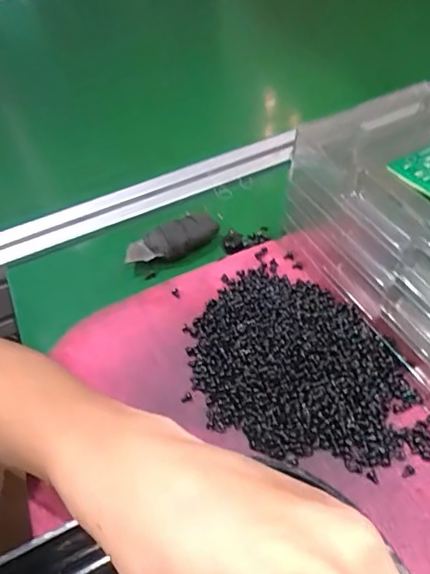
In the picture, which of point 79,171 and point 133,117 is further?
point 79,171

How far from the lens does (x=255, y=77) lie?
1.290 m

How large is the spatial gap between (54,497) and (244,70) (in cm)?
117.7

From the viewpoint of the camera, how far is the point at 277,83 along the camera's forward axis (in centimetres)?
132.4

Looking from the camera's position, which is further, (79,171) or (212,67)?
(79,171)

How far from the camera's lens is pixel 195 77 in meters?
1.147

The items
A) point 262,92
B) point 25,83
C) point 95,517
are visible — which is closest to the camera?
point 95,517

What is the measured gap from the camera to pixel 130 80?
0.994m

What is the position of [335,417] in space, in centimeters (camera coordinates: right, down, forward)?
(6.5, 7.1, 27.6)

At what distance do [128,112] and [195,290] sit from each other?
871 mm

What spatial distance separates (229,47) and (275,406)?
1.060 m

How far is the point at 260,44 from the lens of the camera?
1.195 m

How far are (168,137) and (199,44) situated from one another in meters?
0.250

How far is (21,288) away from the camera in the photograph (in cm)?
42.4

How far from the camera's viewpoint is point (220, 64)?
1.183 meters

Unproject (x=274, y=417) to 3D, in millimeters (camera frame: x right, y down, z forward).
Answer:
(33, 72, 281)

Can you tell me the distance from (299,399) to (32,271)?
0.247 meters

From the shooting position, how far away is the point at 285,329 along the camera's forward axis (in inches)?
11.78

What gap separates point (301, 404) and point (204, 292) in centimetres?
10.7

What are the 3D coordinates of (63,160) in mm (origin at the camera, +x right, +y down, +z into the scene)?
(-393, -328, 1320)

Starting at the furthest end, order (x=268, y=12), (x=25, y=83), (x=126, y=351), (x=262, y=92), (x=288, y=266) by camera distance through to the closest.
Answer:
(x=262, y=92) → (x=268, y=12) → (x=25, y=83) → (x=288, y=266) → (x=126, y=351)

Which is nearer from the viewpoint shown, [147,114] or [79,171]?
[147,114]

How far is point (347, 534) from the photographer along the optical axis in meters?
0.145
